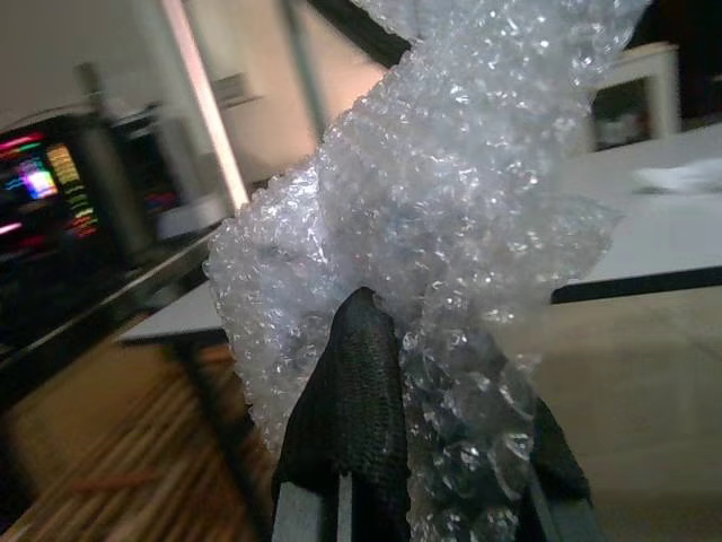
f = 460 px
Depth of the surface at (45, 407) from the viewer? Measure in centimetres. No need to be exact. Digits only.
79

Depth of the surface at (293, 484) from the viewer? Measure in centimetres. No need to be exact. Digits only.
6

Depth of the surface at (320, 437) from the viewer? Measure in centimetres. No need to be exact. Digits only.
6

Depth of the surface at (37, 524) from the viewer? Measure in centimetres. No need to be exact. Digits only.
67

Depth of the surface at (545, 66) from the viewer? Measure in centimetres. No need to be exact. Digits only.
8

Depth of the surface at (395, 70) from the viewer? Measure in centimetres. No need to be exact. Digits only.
11

